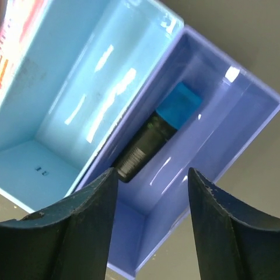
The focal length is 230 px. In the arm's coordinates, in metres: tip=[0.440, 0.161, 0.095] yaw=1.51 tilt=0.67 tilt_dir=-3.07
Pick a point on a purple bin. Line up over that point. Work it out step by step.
Purple bin: at (237, 140)
Spot straight below the gripper: (160, 151)
Offset right in the picture: about 0.057 m
Offset up in the picture: about 0.019 m
Picture right, in the arm's axes = (cos(yaw), sin(yaw)) = (cos(1.51), sin(1.51)) = (0.061, 0.998)
Picture up, in the arm's axes = (-sin(yaw), cos(yaw)) = (-0.998, 0.061)
Move = offset right * picture right + offset up * picture up = 0.057 * (0.061, 0.998) + 0.019 * (-0.998, 0.061) = (-0.015, 0.058) m
Target = tip + move = (0.440, 0.161) + (-0.015, 0.058) = (0.425, 0.219) m
Length of the move = sqrt((-0.015)^2 + 0.058^2) = 0.060 m
Already lined up (within 0.02 m)? 0.060 >= 0.02, so no
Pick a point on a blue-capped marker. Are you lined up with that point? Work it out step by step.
Blue-capped marker: at (153, 137)
Spot straight below the gripper: (160, 151)
Offset right in the picture: about -0.005 m
Offset up in the picture: about 0.013 m
Picture right, in the arm's axes = (cos(yaw), sin(yaw)) = (cos(1.51), sin(1.51)) = (0.061, 0.998)
Picture up, in the arm's axes = (-sin(yaw), cos(yaw)) = (-0.998, 0.061)
Move = offset right * picture right + offset up * picture up = -0.005 * (0.061, 0.998) + 0.013 * (-0.998, 0.061) = (-0.013, -0.004) m
Target = tip + move = (0.440, 0.161) + (-0.013, -0.004) = (0.427, 0.157) m
Length of the move = sqrt((-0.013)^2 + (-0.004)^2) = 0.014 m
Lined up (within 0.02 m)? 0.014 < 0.02, so yes
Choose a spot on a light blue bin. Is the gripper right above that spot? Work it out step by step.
Light blue bin: at (60, 116)
Spot straight below the gripper: (160, 151)
Offset right in the picture: about -0.099 m
Offset up in the picture: about 0.027 m
Picture right, in the arm's axes = (cos(yaw), sin(yaw)) = (cos(1.51), sin(1.51)) = (0.061, 0.998)
Picture up, in the arm's axes = (-sin(yaw), cos(yaw)) = (-0.998, 0.061)
Move = offset right * picture right + offset up * picture up = -0.099 * (0.061, 0.998) + 0.027 * (-0.998, 0.061) = (-0.033, -0.097) m
Target = tip + move = (0.440, 0.161) + (-0.033, -0.097) = (0.407, 0.064) m
Length of the move = sqrt((-0.033)^2 + (-0.097)^2) = 0.102 m
Lined up (within 0.02 m)? 0.102 >= 0.02, so no
